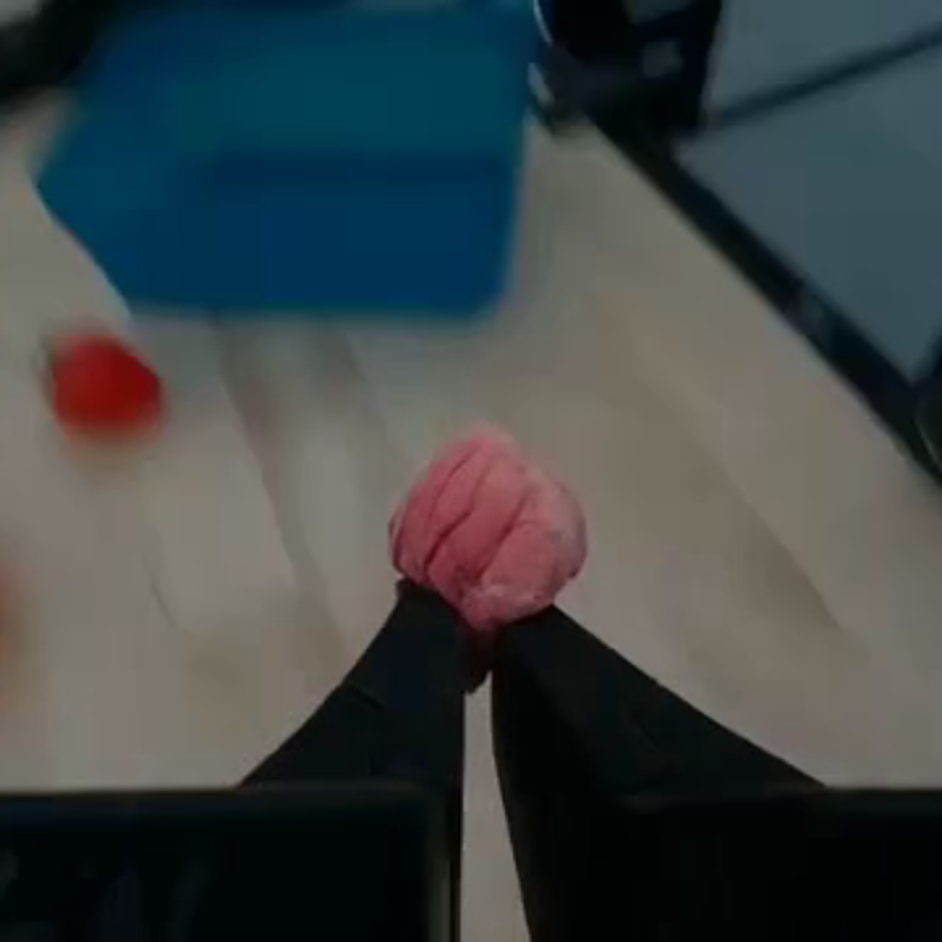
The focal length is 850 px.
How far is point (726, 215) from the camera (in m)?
0.376
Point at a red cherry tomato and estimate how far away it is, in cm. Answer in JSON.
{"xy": [105, 383], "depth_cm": 32.1}
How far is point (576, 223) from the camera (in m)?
0.386
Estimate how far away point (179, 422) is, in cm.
34.9
